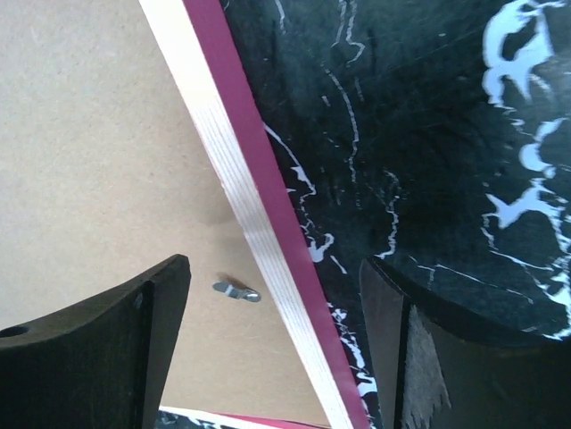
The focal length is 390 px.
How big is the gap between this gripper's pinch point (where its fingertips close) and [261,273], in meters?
0.03

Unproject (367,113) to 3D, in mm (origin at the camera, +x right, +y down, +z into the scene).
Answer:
(27, -34, 129)

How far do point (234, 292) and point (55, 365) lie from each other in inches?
5.10

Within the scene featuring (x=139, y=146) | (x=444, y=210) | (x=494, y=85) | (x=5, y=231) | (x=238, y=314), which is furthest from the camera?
(x=5, y=231)

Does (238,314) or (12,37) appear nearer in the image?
(12,37)

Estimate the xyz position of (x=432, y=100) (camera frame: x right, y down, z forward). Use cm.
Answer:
(4.6, -3.5, 11.9)

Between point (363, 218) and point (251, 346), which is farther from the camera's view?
point (251, 346)

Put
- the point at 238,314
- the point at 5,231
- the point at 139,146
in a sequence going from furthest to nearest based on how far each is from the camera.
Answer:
the point at 5,231 > the point at 238,314 > the point at 139,146

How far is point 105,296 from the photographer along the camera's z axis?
0.10 metres

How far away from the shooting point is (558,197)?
0.399ft

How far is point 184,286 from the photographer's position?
142mm

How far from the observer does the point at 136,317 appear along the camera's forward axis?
0.10 meters

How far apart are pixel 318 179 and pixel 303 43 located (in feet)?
0.16

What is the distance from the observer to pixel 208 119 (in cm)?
13.8

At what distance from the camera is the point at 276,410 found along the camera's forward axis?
0.826 feet

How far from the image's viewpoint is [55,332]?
74 millimetres

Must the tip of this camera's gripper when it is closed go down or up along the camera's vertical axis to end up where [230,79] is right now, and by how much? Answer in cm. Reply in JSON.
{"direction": "up", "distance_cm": 6.5}

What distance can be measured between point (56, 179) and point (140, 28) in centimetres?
10.0

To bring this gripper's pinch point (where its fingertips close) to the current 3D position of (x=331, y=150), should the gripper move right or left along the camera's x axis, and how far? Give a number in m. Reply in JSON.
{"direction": "right", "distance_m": 0.022}

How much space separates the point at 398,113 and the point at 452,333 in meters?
0.08

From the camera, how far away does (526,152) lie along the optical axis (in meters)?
0.12

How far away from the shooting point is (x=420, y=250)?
6.03 inches

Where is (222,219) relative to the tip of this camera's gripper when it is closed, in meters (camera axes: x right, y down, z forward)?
(-0.022, -0.017, 0.019)

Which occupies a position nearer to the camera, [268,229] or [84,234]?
[268,229]

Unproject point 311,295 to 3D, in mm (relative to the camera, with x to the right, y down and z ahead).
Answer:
(12, 38, 181)

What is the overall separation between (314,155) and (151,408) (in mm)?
98

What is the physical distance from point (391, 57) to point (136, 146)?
10.5 cm
